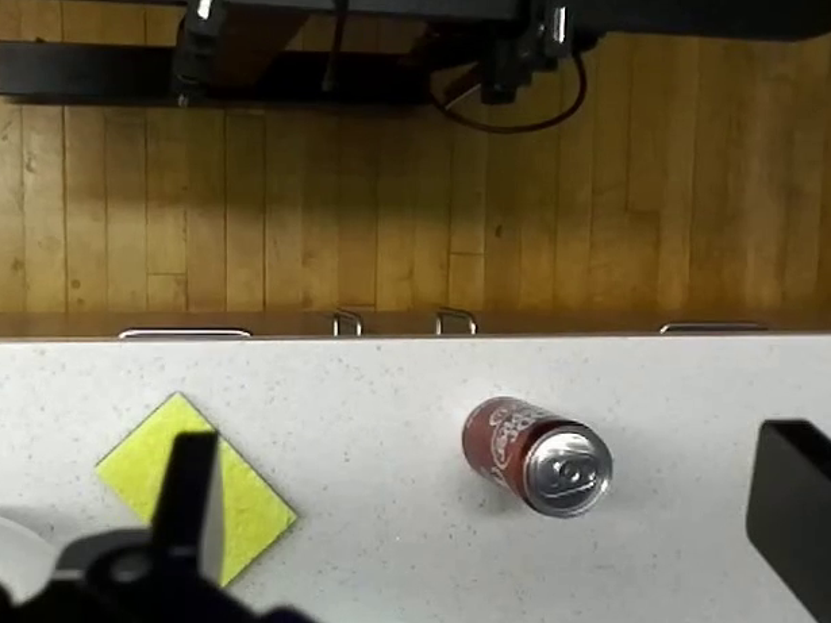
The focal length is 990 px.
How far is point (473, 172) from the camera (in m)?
1.51
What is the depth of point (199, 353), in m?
0.62
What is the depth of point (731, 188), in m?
1.59
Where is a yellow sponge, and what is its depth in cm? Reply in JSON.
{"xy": [260, 515], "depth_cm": 62.6}
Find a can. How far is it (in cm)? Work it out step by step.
Location: (530, 447)
Endpoints: (511, 493), (562, 416)
Size in the image = sqrt((562 - 511)^2 + (493 - 416)^2) = 92 px
Physical size: about 5.2 cm
Depth = focal length * physical size / size in the image = 990 * 5.2 / 92 = 56.0 cm
